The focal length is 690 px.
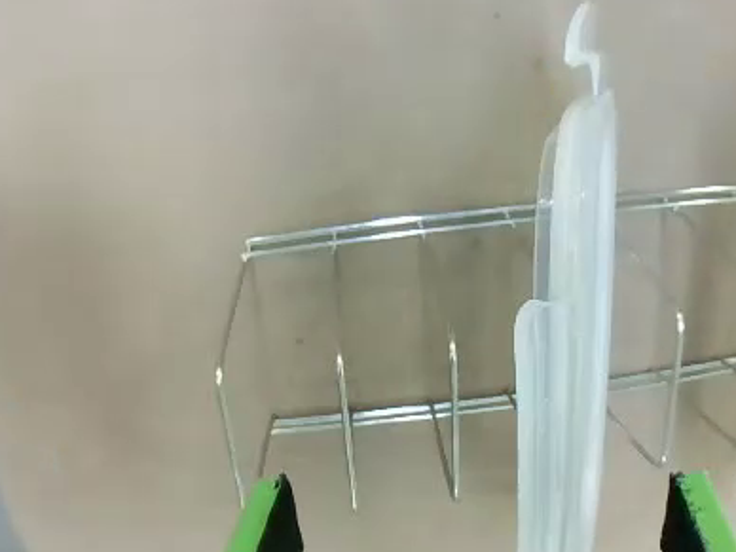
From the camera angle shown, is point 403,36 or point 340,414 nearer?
point 403,36

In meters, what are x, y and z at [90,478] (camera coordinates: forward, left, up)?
(0.323, 0.144, -0.103)

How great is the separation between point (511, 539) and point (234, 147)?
0.241 meters

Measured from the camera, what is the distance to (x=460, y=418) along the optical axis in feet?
1.042

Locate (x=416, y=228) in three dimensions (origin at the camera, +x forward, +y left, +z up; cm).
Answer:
(29.0, -2.0, 2.0)

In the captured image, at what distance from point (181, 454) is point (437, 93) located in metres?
0.206

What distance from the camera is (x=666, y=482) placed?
33.4 centimetres

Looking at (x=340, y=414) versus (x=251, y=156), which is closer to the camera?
(x=251, y=156)

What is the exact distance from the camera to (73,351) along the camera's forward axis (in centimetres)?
30.3

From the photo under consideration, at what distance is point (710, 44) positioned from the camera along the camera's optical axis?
267 mm

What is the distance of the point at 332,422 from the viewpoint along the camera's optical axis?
315 millimetres

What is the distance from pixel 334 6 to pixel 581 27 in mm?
102

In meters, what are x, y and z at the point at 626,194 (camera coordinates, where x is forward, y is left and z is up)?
(0.287, -0.114, 0.036)

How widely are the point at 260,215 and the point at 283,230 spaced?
0.012 metres

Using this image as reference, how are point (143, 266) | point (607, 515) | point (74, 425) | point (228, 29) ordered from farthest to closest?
point (607, 515)
point (74, 425)
point (143, 266)
point (228, 29)

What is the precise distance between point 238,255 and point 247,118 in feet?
0.191

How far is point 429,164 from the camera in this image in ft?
0.925

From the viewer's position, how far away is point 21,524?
1.094ft

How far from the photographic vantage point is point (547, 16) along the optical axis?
10.40 inches

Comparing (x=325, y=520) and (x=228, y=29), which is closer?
(x=228, y=29)

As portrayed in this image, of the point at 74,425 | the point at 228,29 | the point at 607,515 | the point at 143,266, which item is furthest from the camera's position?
the point at 607,515

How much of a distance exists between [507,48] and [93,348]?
0.226 m

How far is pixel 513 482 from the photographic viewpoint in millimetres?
329
